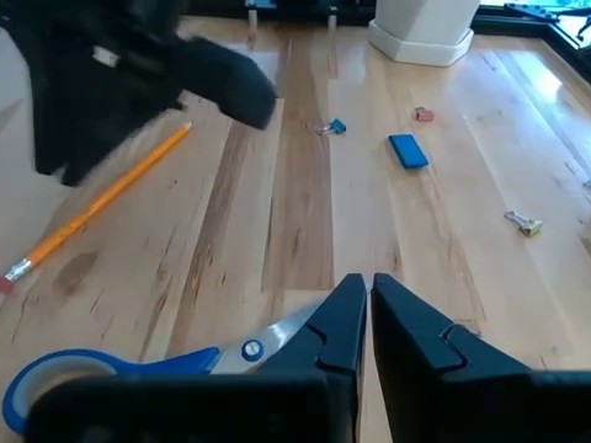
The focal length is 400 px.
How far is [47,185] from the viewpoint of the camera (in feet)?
0.996

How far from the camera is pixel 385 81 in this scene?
1.431 feet

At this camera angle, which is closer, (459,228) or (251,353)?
(251,353)

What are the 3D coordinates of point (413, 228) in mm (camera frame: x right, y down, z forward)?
(83, 5, 276)

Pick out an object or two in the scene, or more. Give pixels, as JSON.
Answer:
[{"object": "scissors", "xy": [118, 369]}]

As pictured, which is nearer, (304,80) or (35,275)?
(35,275)

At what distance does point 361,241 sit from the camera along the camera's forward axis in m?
0.266

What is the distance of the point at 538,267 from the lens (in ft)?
0.821

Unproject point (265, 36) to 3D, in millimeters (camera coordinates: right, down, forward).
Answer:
(-37, -236, 516)

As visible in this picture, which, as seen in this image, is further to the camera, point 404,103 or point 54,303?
point 404,103

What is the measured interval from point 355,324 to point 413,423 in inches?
0.81

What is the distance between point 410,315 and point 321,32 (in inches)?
20.91

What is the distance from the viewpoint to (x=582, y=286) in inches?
9.42

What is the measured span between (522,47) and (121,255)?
1.846 ft

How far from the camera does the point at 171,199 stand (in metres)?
0.294

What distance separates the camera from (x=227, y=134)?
0.355 m

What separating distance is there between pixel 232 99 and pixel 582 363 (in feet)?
0.782

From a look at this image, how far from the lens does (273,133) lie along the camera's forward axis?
358mm
